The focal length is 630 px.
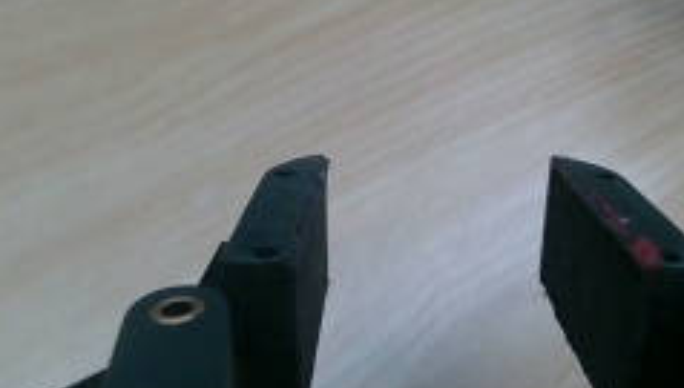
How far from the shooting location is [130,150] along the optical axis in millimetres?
178

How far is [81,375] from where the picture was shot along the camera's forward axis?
0.14m

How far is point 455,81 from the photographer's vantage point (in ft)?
0.61

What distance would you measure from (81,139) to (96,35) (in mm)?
49

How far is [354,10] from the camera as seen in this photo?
8.28 inches

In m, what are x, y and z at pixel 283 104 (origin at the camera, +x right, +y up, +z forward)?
(-0.017, 0.026, 0.185)

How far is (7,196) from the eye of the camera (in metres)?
0.17

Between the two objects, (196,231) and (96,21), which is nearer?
(196,231)

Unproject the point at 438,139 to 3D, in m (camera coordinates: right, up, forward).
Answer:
(0.027, 0.015, 0.171)

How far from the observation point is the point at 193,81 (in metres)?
0.19

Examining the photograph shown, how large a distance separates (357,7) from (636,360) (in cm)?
16.5

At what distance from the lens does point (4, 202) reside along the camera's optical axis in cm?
17.0

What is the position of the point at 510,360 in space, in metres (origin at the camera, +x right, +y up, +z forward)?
(0.036, -0.035, 0.132)

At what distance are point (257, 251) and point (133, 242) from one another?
9.2cm

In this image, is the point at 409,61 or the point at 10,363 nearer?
the point at 10,363

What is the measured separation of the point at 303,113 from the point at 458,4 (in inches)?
2.78

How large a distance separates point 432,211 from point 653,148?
64 millimetres

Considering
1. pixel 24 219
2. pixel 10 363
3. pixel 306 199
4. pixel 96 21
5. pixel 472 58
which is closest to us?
pixel 306 199

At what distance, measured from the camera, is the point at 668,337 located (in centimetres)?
7.0

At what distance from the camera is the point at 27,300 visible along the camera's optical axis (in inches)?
5.95

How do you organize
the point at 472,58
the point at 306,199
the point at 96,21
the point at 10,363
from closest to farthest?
1. the point at 306,199
2. the point at 10,363
3. the point at 472,58
4. the point at 96,21

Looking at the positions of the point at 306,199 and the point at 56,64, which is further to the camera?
the point at 56,64

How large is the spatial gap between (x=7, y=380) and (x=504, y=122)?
5.38 inches
